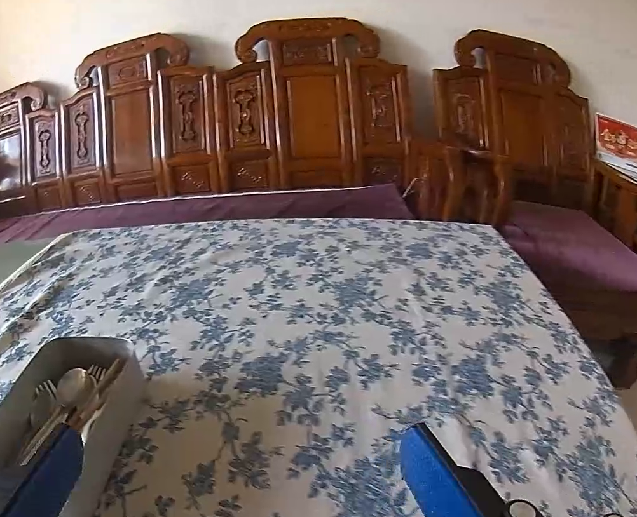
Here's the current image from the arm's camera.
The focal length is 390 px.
Kindly provide the distance between the tray near (110,425) and point (100,217).
1195 millimetres
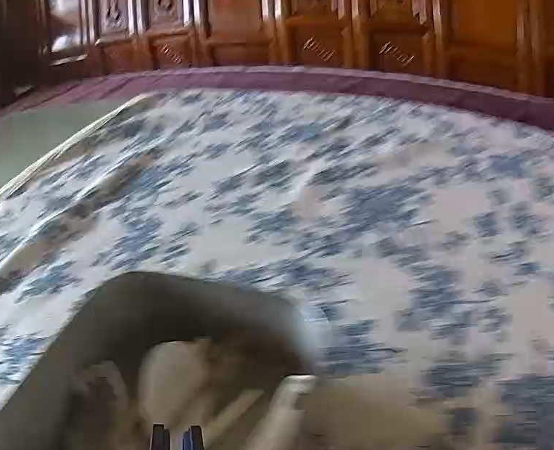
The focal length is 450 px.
Kindly provide the distance between point (87,95) and point (184,344).
1277 millimetres
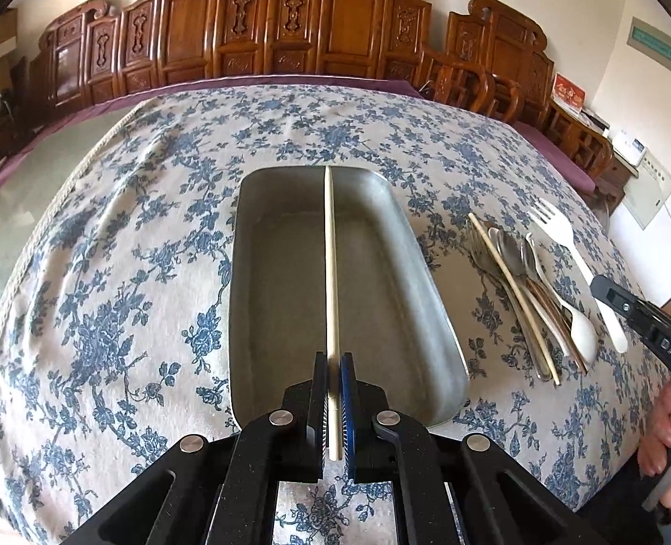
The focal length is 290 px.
Kindly provide the distance between point (508,95) and the grey metal tray near (433,289).
976 millimetres
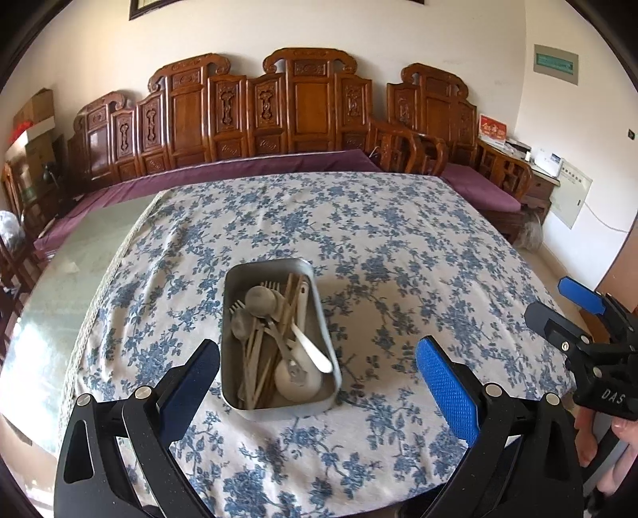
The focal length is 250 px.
Kindly provide the distance between point (429,124) and the grey metal tray near (330,354).
1565 millimetres
